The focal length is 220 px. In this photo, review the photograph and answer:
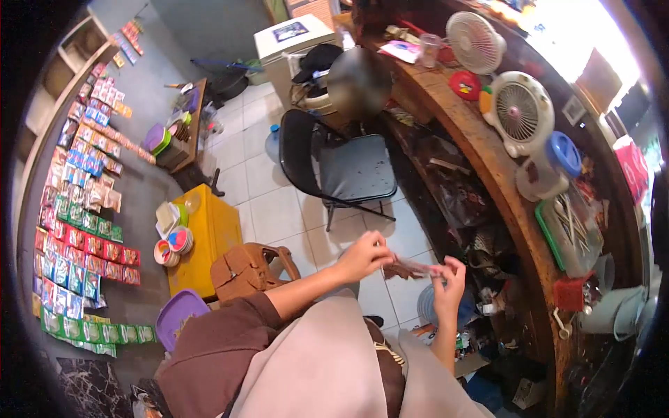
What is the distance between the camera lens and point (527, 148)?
0.43 m

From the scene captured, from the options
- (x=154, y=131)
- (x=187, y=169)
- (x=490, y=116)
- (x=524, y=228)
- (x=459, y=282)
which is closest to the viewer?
(x=459, y=282)

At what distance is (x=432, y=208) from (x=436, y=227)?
13.5 centimetres

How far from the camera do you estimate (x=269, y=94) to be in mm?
2058

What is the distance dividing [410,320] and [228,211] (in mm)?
1537

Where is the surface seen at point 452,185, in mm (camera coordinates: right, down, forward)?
(497, -134, 847)

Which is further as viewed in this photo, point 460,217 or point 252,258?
point 252,258

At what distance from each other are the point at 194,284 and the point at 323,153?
1.10 meters

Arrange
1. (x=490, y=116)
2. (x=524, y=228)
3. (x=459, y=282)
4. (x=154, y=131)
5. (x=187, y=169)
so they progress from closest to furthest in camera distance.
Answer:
(x=459, y=282), (x=524, y=228), (x=490, y=116), (x=154, y=131), (x=187, y=169)

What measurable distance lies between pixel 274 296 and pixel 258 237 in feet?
4.29

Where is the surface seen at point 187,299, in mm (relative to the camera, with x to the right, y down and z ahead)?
(-675, 369, 717)

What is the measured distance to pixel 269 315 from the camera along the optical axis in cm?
34.4

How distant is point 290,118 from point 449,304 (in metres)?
0.88

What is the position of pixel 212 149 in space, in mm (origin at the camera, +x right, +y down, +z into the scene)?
(-1408, -734, 1984)

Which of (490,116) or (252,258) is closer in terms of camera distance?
(490,116)

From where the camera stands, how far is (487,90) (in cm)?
52.3

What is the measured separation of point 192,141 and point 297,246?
1251mm

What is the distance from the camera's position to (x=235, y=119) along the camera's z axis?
2013 millimetres

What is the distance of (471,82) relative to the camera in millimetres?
589

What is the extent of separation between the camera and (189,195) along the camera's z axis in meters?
1.20

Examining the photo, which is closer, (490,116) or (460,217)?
(490,116)

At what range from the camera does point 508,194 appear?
507 millimetres

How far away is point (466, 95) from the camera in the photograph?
0.60 m
